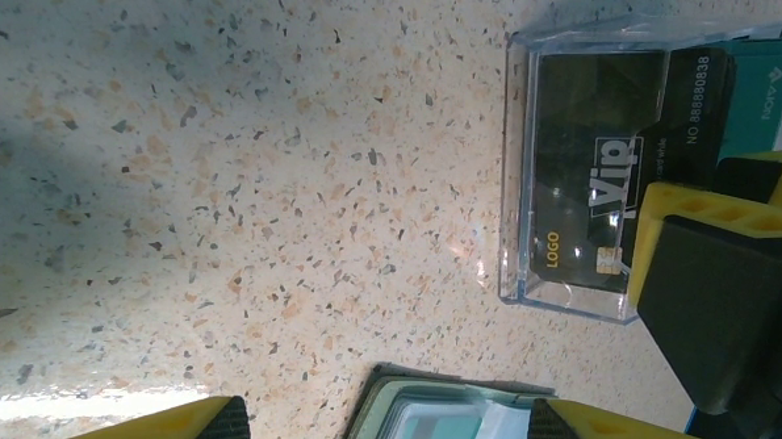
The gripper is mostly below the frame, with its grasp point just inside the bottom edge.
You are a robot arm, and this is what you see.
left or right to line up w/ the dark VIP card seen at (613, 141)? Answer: right
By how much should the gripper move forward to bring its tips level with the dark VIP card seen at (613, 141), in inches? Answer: 4.5
